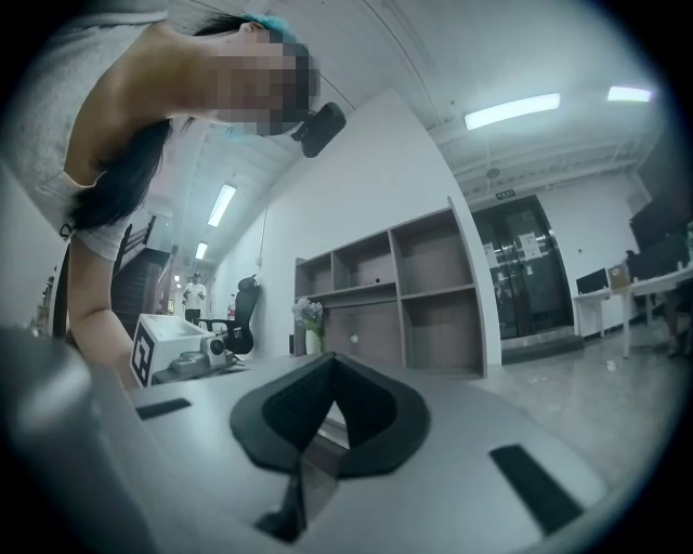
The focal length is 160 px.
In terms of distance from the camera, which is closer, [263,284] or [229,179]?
[263,284]

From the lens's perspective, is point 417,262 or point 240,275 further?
point 240,275

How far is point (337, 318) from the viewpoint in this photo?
2.823 ft

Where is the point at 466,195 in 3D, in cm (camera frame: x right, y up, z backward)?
(199.5, 136.8, -217.7)

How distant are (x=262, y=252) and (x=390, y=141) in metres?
1.647

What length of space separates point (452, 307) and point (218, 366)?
64.7cm

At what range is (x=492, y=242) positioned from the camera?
2217mm

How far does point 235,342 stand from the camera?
126.6cm

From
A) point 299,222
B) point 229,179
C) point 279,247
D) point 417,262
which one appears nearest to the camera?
point 417,262

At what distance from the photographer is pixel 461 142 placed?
133.8 centimetres

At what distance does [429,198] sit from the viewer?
65.5cm

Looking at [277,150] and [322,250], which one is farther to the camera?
[277,150]

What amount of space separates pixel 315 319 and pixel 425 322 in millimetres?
448

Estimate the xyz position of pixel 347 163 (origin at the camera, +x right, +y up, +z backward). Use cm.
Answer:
(1.1, 84.1, -106.3)

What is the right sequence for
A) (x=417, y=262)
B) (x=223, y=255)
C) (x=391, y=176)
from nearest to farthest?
(x=417, y=262) → (x=391, y=176) → (x=223, y=255)

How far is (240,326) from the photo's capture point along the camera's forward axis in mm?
1404

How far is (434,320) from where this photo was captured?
21.80 inches

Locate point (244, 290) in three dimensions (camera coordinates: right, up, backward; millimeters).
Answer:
(-1159, -145, -1698)

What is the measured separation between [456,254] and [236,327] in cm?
181.3

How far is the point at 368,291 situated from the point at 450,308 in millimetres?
332

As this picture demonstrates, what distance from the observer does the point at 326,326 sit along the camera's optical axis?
2.965ft

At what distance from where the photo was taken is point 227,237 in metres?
3.117

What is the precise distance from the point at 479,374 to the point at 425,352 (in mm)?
215
